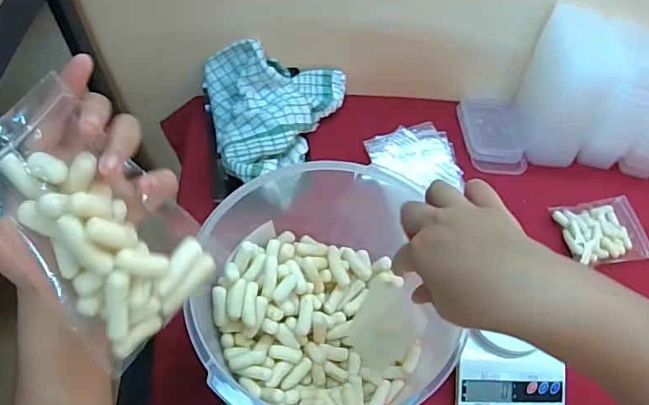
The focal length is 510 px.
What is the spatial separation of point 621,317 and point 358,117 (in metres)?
0.500

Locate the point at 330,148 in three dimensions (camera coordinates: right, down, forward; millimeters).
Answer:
(8, -69, 651)

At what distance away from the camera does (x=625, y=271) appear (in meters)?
0.598

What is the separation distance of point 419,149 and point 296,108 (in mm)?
163

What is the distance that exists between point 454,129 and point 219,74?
327 millimetres

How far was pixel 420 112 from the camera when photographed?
712 millimetres

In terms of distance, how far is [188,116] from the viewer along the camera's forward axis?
0.703 metres

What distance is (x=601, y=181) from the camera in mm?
690

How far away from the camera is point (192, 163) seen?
65.6cm

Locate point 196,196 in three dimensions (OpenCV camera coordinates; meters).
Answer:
(-0.158, -0.009, 0.623)

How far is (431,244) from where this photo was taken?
0.317 metres

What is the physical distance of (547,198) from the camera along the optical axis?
0.652 metres

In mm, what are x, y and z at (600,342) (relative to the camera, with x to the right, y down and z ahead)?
(159, 70, 250)

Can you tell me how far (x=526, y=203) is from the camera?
2.118ft

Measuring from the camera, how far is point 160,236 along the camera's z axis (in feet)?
0.917
